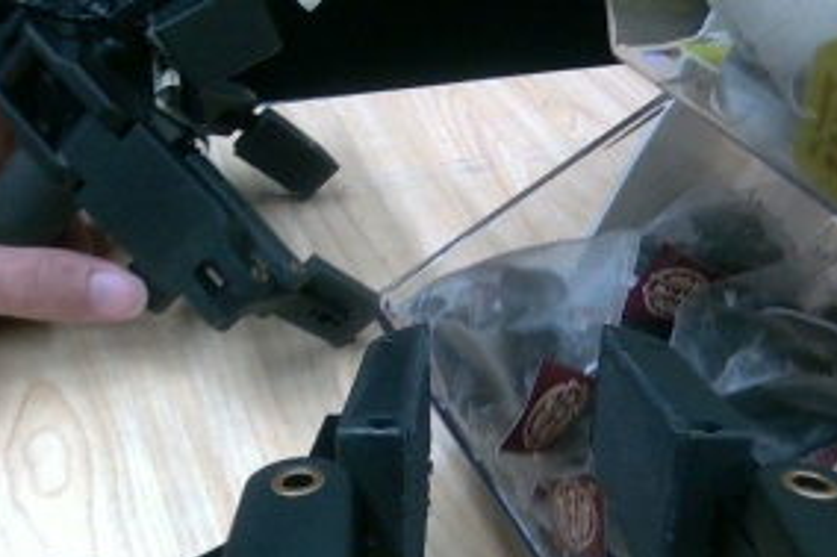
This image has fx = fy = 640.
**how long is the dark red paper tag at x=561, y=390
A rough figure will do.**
22 mm

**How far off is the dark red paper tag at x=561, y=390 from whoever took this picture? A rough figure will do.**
143 mm

